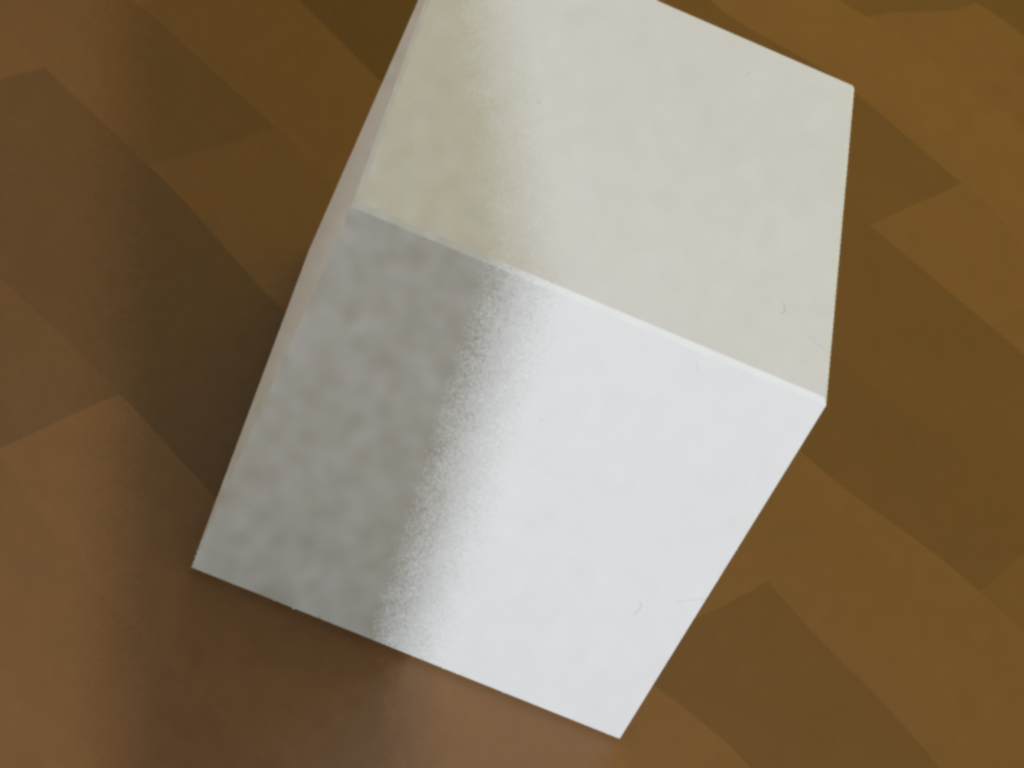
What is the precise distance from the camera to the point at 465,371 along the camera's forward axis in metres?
0.450

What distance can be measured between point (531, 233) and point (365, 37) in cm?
20.3

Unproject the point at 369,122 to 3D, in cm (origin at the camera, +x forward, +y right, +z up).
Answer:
(51.7, -2.7, 5.0)

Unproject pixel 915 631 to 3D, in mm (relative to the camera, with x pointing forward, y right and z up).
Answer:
(552, 82, -50)

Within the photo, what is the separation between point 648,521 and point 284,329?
9.0 cm

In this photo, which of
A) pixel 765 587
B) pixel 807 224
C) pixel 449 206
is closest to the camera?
pixel 449 206

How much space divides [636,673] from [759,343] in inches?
2.82

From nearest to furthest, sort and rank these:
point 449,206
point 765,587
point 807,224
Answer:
point 449,206, point 807,224, point 765,587

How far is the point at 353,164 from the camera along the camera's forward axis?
509 mm

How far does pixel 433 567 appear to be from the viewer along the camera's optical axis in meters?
0.477

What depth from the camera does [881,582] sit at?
1.836 ft

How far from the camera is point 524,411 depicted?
453 millimetres

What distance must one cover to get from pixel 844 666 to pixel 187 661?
13.9cm

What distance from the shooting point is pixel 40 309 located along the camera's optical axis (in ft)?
1.714

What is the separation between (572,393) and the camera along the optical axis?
1.476 feet

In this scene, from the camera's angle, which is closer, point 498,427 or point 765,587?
point 498,427

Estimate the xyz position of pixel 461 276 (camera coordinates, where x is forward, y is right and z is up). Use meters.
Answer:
(0.439, -0.008, 0.017)

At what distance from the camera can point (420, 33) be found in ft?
1.570

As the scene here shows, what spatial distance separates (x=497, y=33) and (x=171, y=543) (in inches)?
4.30

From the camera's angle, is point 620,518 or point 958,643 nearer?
point 620,518

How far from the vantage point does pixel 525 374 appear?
0.449 meters

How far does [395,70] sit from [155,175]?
3.67 inches
